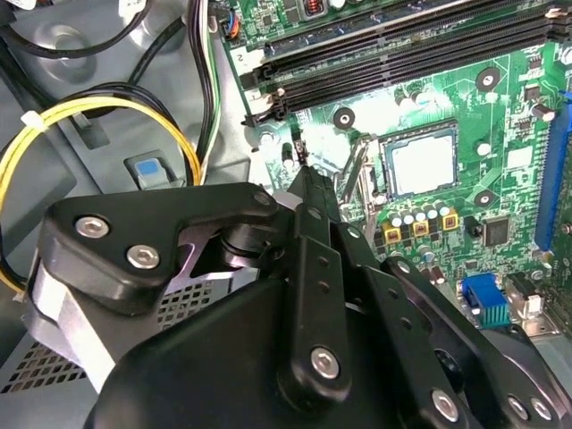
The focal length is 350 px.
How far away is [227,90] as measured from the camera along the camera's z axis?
191 mm

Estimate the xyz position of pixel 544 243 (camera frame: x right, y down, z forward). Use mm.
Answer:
(170, 20, 230)

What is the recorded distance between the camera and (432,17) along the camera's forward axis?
16.0 centimetres

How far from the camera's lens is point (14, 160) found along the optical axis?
0.12m

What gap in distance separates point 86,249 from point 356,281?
69mm

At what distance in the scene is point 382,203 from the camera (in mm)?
220

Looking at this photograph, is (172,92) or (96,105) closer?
(96,105)

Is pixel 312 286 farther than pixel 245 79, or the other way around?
pixel 245 79

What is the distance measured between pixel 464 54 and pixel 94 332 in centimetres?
19.0

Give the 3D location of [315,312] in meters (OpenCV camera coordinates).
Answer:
(0.006, 0.021, 0.074)

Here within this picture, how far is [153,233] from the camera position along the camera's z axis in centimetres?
7.9

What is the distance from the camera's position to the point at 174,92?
0.19m

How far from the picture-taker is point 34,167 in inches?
7.05

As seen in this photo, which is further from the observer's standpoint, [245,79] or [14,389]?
[245,79]

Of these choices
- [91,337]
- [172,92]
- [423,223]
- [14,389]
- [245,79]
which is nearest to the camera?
[91,337]

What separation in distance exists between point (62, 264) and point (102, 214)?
0.54 inches

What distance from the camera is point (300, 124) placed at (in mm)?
194

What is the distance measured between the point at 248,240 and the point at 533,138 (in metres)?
0.18

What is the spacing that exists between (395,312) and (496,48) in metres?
0.15

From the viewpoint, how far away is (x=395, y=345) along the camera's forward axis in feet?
0.25

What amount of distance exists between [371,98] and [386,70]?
0.02 metres

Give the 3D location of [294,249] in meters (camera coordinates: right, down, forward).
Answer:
(0.003, 0.010, 0.097)

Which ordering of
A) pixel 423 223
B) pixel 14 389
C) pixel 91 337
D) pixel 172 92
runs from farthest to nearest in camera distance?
pixel 423 223 > pixel 172 92 > pixel 14 389 > pixel 91 337
